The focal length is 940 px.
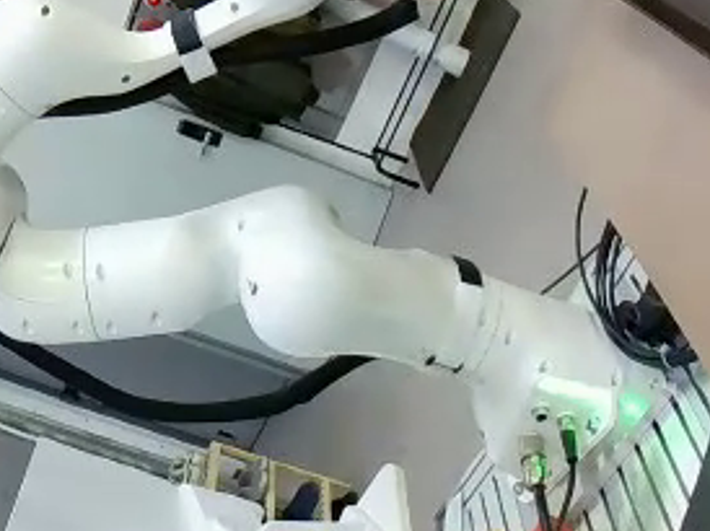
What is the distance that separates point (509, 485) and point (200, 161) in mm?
3593

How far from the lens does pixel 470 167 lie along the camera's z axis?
3856 millimetres

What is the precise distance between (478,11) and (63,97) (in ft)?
12.349

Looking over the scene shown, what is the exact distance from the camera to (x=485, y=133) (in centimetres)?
379.2

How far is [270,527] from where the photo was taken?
1233 millimetres

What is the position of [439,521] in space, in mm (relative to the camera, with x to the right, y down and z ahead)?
(114, 327, 1182)

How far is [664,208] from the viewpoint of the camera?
0.691 m

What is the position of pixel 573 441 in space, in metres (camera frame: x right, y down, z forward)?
(0.215, 0.166, 0.886)

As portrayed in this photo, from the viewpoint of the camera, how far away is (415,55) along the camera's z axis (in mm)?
4345

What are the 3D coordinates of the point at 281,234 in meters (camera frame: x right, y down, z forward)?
(-0.063, -0.027, 0.809)

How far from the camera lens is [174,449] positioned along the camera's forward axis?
4.489 metres

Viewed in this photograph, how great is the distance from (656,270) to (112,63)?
48.3cm

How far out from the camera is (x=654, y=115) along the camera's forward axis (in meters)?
0.751

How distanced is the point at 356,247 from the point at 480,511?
16.65 inches

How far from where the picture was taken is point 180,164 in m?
4.431

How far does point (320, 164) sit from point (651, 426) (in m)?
3.711

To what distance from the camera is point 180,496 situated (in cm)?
124.5

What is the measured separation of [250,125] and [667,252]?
12.214 feet
